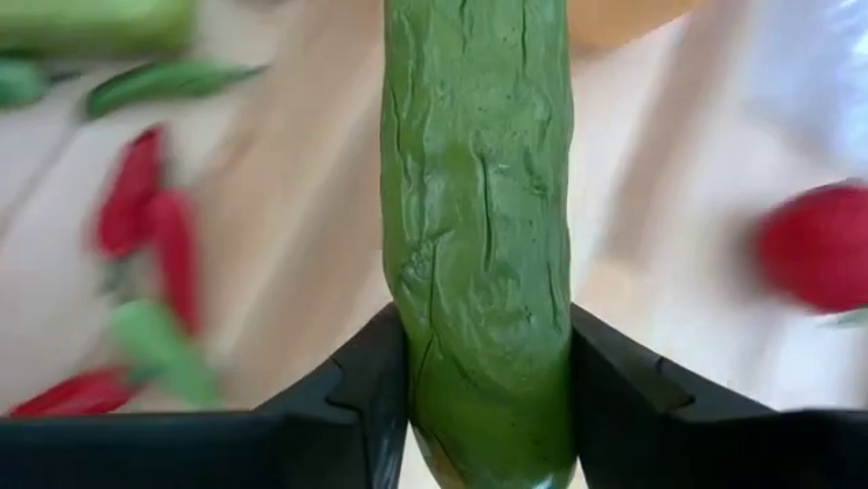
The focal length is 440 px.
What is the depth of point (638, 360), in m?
0.073
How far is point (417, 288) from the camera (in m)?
0.086
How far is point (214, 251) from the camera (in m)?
0.178
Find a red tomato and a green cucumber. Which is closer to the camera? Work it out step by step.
Red tomato: pixel (811, 237), depth ~ 21.2 cm
Green cucumber: pixel (478, 97), depth ~ 8.7 cm
Comparison: 8.7 < 21.2
Answer: green cucumber
